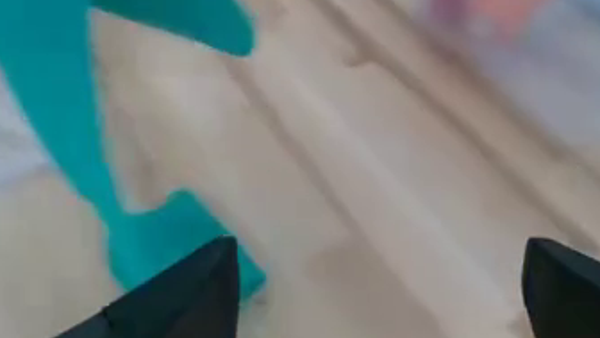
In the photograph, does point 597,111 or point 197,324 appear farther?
point 597,111

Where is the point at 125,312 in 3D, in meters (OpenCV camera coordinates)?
(-0.022, 0.018, 0.074)

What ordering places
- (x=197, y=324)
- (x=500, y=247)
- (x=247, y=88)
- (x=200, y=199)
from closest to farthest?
(x=197, y=324)
(x=500, y=247)
(x=200, y=199)
(x=247, y=88)

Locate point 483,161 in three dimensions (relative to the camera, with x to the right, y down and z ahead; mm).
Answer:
(137, -5, 421)

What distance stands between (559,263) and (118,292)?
0.348 metres

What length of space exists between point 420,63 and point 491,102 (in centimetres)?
7.3

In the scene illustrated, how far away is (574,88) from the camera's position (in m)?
0.451

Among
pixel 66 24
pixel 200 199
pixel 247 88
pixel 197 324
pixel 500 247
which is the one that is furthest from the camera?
pixel 247 88

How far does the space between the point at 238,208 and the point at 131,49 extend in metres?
0.218

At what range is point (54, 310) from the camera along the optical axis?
0.388m

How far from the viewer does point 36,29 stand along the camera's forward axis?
17.5 cm

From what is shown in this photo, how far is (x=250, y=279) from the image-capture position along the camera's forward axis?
38.0 cm

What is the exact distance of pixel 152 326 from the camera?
2.73 inches

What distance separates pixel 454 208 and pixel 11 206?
0.329 meters

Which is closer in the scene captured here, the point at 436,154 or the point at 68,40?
the point at 68,40

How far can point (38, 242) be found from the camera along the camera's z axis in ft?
1.385

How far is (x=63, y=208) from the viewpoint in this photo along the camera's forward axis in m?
0.439

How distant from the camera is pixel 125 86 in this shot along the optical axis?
20.18 inches

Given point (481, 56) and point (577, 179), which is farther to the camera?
point (481, 56)

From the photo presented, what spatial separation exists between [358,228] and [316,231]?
2.9cm

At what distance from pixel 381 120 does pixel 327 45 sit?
10.2 centimetres

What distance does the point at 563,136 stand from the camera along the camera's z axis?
0.425 metres

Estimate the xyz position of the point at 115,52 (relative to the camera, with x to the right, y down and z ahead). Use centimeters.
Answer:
(-17.0, -10.8, 54.3)
